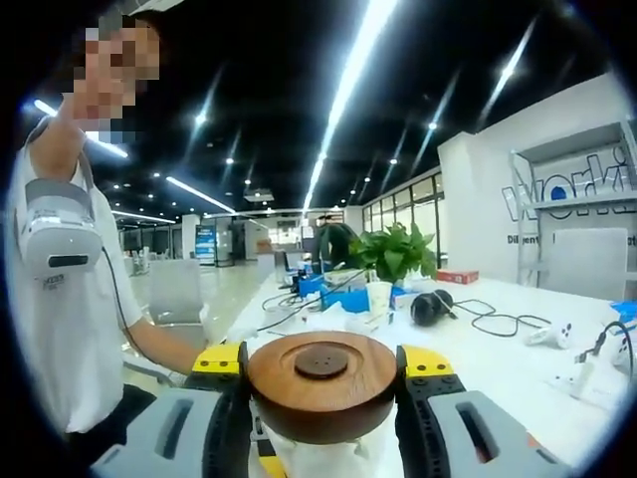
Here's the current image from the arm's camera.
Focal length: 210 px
The z-distance from the camera to the plant at x=398, y=254 is 2.3 feet.
Pixel x=439, y=89 lies at roughly 5.8 feet from the camera.
Pixel x=374, y=164 sits 13.7 feet from the camera.
Looking through the camera, pixel x=305, y=69 is about 5.4 feet away.
The estimated distance from the plant at x=398, y=254 to pixel x=319, y=214 is 15.3 feet.
Between pixel x=300, y=203 and pixel x=348, y=275, the one lying at greater depth is pixel x=300, y=203.
